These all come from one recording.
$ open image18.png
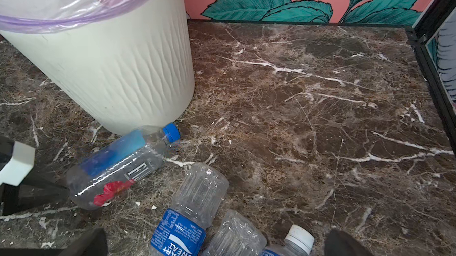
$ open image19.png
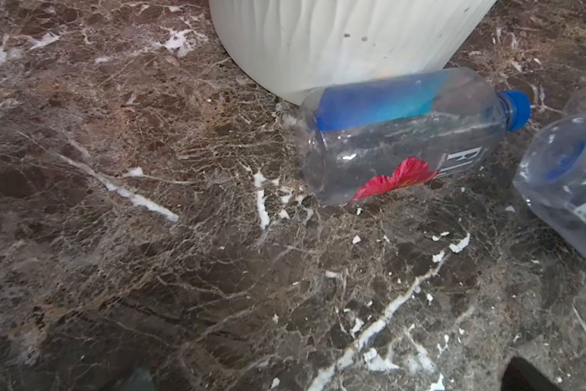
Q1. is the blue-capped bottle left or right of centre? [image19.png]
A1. right

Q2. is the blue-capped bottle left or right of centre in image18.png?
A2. left

